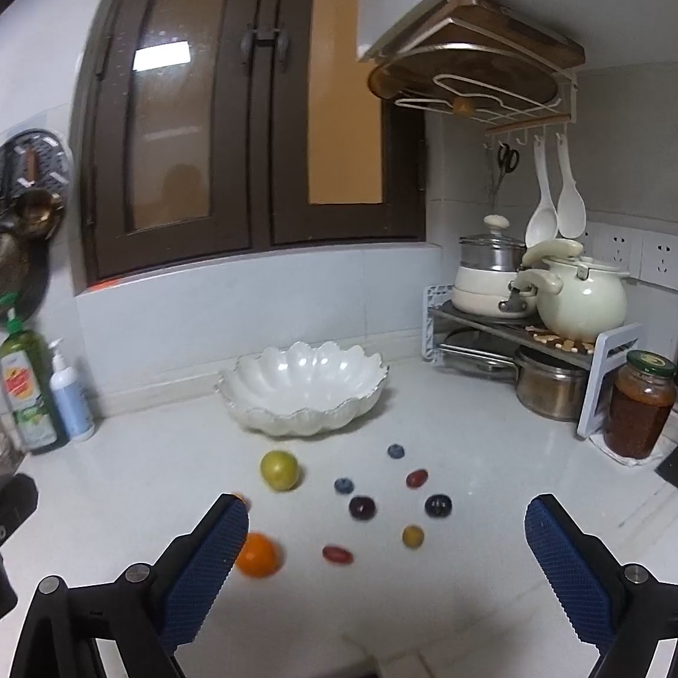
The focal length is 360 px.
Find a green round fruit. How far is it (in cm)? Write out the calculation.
Location: (279, 469)
Opposite edges: (270, 450), (290, 490)
Span in pixels = √((290 - 270)² + (490 - 450)²) = 45 px
Real span ≈ 5.3 cm
Distance = focal length · real span / span in pixels = 360 · 5.3 / 45 = 42.4 cm
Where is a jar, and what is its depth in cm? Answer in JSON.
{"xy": [640, 405], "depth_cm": 41.0}
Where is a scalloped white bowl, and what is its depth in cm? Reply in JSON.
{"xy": [302, 390], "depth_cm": 66.0}
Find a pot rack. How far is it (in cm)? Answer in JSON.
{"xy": [522, 334], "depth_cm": 56.5}
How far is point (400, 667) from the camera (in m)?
0.223
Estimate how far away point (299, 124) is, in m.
0.584
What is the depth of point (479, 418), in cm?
57.7
